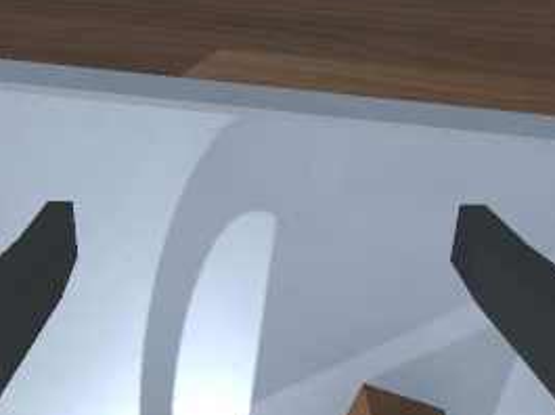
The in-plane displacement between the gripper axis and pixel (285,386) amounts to 1.2 cm right and 7.2 cm down.
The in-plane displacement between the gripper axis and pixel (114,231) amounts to 4.1 cm left and 2.1 cm down.
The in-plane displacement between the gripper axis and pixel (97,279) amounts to 4.7 cm left and 3.7 cm down.
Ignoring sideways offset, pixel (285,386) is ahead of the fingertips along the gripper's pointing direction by 2.8 cm.
